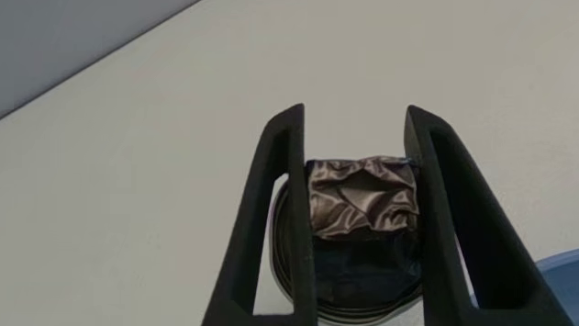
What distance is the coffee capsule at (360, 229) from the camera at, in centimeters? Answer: 11cm.
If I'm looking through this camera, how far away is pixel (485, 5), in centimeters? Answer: 25cm.
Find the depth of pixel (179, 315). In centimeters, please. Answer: 18cm.
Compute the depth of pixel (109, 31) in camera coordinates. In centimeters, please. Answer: 22cm.
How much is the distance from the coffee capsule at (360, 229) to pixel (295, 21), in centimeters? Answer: 15cm.
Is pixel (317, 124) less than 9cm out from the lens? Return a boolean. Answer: False
